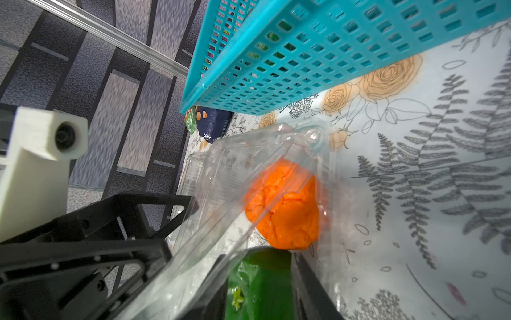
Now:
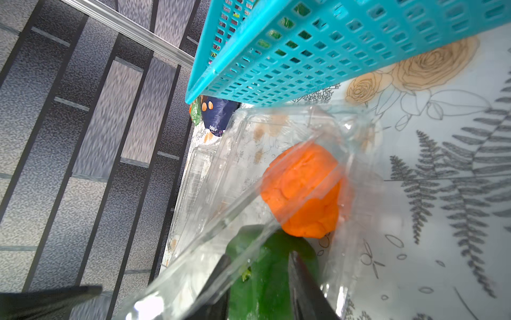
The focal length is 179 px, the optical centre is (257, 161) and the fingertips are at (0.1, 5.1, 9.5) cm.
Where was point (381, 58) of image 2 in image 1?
[347, 72]
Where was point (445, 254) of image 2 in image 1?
[400, 236]
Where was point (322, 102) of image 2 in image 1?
[304, 110]
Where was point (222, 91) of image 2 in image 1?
[213, 101]
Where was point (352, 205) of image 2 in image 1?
[327, 201]
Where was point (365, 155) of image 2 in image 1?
[337, 156]
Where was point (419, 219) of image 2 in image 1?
[380, 209]
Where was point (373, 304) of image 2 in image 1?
[346, 287]
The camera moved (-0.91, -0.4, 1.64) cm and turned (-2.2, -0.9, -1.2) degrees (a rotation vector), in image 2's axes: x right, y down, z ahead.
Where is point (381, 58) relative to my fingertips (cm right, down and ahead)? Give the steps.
Match in image 1: (347, 72)
Lens distortion: small
With the camera's turn undone = (347, 72) rotated by (2.2, 0.9, 1.2) degrees = (354, 64)
Disparity in x = 354 - 381 = -27 px
Pixels from centre = 354 - 257 = 97 px
Depth = (focal length · move right - pixels from centre · move ahead) / disparity = (179 · (-0.91) - 97 · 1.64) / (-27) = (-162.89 - 159.08) / (-27) = -321.97 / (-27) = 11.9 cm
Right of the camera ≈ 8.2 cm
Down from the camera ≈ -6.4 cm
Offset = (right, down, depth) - fingertips = (8.2, -6.4, 11.9) - (0.1, 5.1, 9.5) = (8.1, -11.5, 2.4) cm
Between the fingers? no
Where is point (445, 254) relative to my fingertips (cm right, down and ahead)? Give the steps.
Match in image 1: (400, 236)
Lens distortion: small
With the camera's turn undone = (400, 236) rotated by (2.2, 0.9, 1.2) degrees = (401, 232)
Disparity in x = 401 - 445 = -44 px
Pixels from centre = 401 - 257 = 144 px
Depth = (focal length · move right - pixels from centre · move ahead) / disparity = (179 · (-0.91) - 144 · 1.64) / (-44) = (-162.89 - 236.16) / (-44) = -399.05 / (-44) = 9.1 cm
Right of the camera ≈ 9.6 cm
Down from the camera ≈ 4.4 cm
Offset = (right, down, depth) - fingertips = (9.6, 4.4, 9.1) - (0.1, 5.1, 9.5) = (9.5, -0.7, -0.4) cm
Between the fingers? no
